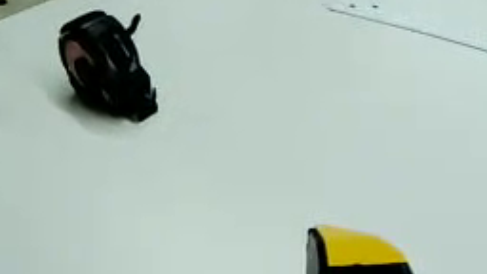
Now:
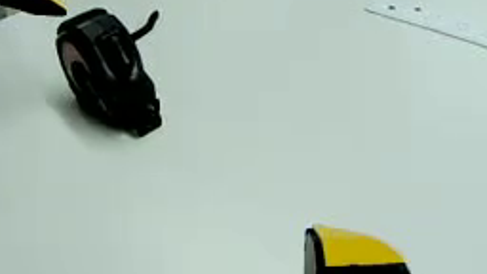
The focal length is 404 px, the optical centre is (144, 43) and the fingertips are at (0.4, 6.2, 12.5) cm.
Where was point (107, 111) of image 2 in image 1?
[110, 101]
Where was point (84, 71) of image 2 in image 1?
[89, 66]
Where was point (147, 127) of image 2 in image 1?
[145, 116]
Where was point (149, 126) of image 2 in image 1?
[147, 115]
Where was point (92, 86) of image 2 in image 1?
[95, 80]
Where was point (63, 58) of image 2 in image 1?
[66, 55]
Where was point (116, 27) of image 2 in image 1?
[116, 26]
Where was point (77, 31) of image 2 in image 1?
[81, 30]
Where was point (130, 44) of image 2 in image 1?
[128, 40]
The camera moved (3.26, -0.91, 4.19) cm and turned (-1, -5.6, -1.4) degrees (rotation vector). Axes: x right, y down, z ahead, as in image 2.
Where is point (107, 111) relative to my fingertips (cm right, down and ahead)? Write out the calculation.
In image 1: (110, 101)
Lens distortion: small
Without the rotation = (110, 101) rotated by (1, 5.6, 1.4) degrees = (148, 93)
Disparity in x = 148 - 107 = 41 px
Pixels from centre = 148 - 144 = 4 px
Depth = (focal length * move right - pixels from centre * move ahead) / disparity = (404 * 3.26 - 4 * 4.19) / 41 = (1317.04 - 16.76) / 41 = 1300.28 / 41 = 31.7 cm
Right of the camera = (x - centre x) * depth / focal length = (107 - 144) * 31.7 / 404 = -2.9 cm
Down from the camera = (y - centre y) * depth / focal length = (111 - 43) * 31.7 / 404 = 5.3 cm
From the fingertips = (right, down, depth) - fingertips = (-2.9, 5.3, 31.7) - (0.4, 6.2, 12.5) = (-3.3, -0.9, 19.2) cm
If I closed now, would that point be between the fingertips? no
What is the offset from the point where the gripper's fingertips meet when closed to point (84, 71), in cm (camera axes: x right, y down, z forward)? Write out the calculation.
In image 1: (89, 66)
Lens distortion: small
Without the rotation = (89, 66) rotated by (1, 5.6, 1.4) degrees = (128, 58)
Disparity in x = 128 - 84 = 44 px
Pixels from centre = 128 - 144 = -16 px
Depth = (focal length * move right - pixels from centre * move ahead) / disparity = (404 * 3.26 - (-16) * 4.19) / 44 = (1317.04 - (-67.04)) / 44 = 1384.08 / 44 = 31.5 cm
Right of the camera = (x - centre x) * depth / focal length = (84 - 144) * 31.5 / 404 = -4.7 cm
Down from the camera = (y - centre y) * depth / focal length = (71 - 43) * 31.5 / 404 = 2.2 cm
From the fingertips = (right, down, depth) - fingertips = (-4.7, 2.2, 31.5) - (0.4, 6.2, 12.5) = (-5.1, -4.0, 19.0) cm
If I closed now, would that point be between the fingertips? no
